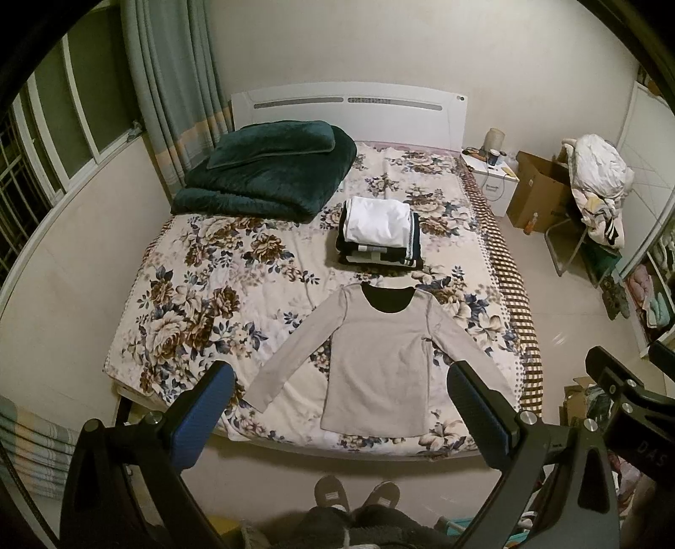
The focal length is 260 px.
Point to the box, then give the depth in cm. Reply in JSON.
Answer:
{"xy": [536, 190], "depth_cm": 151.9}

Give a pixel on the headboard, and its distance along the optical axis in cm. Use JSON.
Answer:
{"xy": [350, 113], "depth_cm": 165.1}

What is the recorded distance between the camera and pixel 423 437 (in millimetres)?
607

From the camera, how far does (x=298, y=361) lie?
2.455 feet

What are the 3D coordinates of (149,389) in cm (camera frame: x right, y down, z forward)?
(-68.7, 37.6, 67.6)

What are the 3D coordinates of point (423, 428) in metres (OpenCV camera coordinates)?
(0.236, 0.407, 0.619)

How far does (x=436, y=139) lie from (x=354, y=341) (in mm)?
1760

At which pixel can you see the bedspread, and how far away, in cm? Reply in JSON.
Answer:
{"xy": [219, 295], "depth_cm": 89.4}

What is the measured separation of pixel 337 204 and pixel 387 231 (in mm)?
467

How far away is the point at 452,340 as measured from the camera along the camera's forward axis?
0.764 m

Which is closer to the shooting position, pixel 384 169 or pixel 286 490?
pixel 286 490

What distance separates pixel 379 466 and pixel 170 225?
1.585 meters

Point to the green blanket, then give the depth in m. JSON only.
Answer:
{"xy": [270, 173], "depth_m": 1.129}

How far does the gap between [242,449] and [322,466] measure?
37.9 centimetres

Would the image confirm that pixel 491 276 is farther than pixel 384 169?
No

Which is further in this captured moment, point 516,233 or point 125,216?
point 516,233

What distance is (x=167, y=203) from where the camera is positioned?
4.537 feet

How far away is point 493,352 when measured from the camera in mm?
725

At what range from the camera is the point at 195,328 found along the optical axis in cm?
80.1

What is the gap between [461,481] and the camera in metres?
0.820

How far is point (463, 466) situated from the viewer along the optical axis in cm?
86.4
